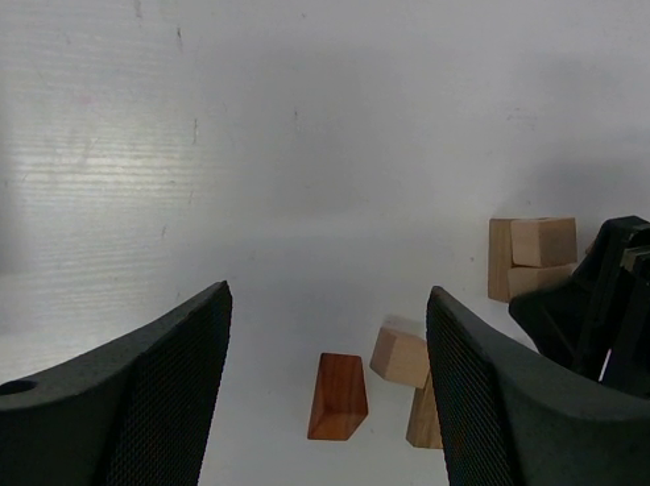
To fit around the tan cube at <542, 241>, the fingers should spread 40 millimetres.
In camera coordinates, the tan cube at <542, 241> has a depth of 329 millimetres.
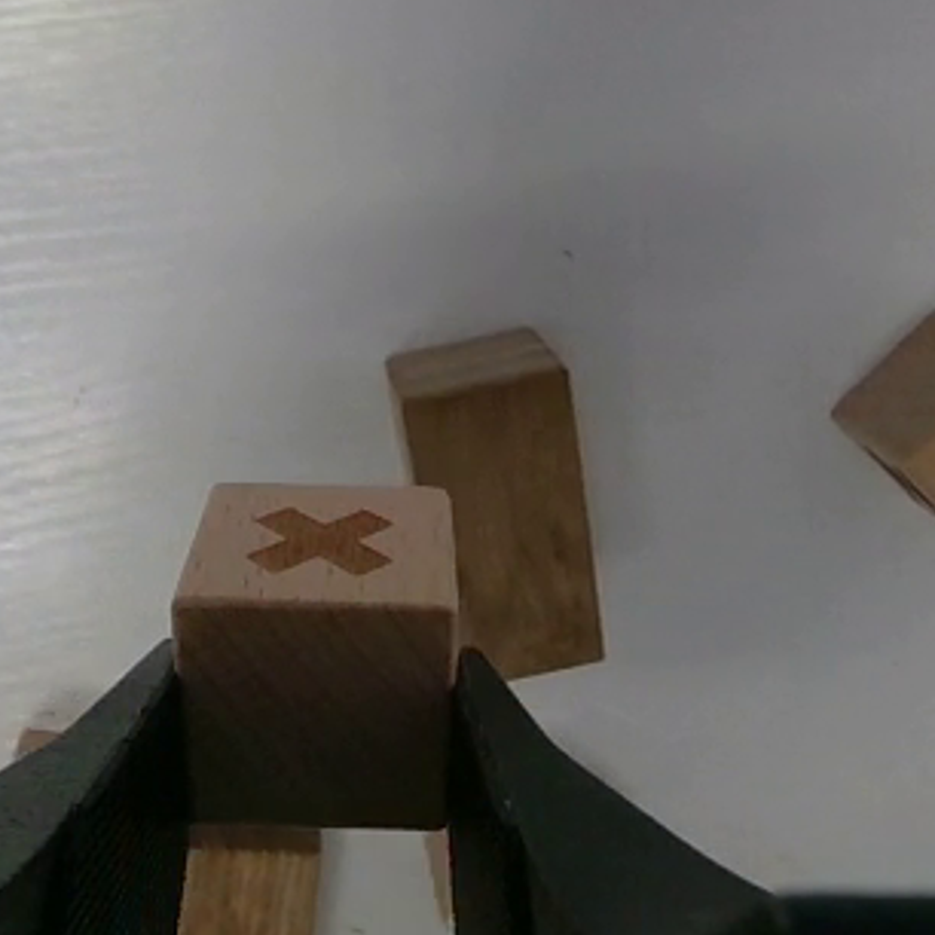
To fit around the marked cube at <316, 597>, the fingers should spread 29 millimetres.
In camera coordinates, the marked cube at <316, 597> has a depth of 125 millimetres.
